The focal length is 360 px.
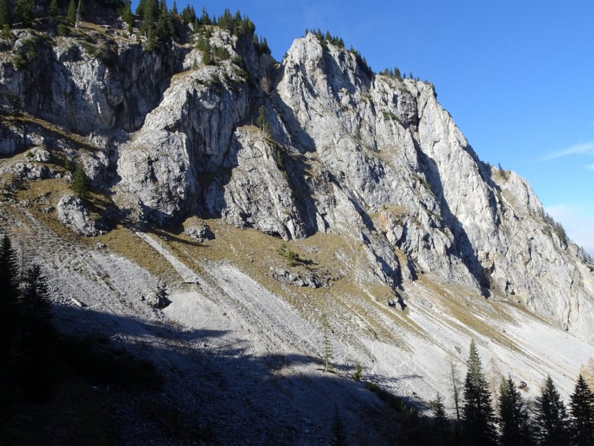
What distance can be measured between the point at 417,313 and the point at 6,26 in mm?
93541

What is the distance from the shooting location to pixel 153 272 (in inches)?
1929

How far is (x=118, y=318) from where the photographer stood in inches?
1476

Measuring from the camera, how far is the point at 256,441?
25788 millimetres

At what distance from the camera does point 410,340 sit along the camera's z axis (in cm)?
5610

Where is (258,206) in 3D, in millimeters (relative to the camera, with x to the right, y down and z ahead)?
(-8300, -3673, 78839)

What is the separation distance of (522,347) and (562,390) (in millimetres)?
14368

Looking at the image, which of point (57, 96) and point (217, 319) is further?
point (57, 96)

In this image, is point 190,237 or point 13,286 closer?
point 13,286

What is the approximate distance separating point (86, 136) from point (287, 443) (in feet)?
219

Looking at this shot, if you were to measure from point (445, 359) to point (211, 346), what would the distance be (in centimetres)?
3559

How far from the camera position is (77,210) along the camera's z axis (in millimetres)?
52726

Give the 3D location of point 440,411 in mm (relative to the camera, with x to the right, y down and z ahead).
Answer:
(15208, 19878, 36977)

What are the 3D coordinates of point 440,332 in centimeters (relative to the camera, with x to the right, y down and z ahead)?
(2540, 1934, 6210)

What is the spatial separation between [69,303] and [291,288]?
32237mm

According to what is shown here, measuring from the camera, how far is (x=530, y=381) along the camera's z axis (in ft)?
182

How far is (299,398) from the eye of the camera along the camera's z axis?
34.9 metres

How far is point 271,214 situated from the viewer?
3099 inches

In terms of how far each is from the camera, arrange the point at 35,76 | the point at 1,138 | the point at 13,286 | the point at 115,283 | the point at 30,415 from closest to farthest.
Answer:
the point at 30,415 < the point at 13,286 < the point at 115,283 < the point at 1,138 < the point at 35,76

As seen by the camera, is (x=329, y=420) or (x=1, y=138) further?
(x=1, y=138)

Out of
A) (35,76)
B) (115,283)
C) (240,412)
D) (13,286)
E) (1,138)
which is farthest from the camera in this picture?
(35,76)

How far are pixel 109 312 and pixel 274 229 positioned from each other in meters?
42.1

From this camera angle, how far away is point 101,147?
227 feet
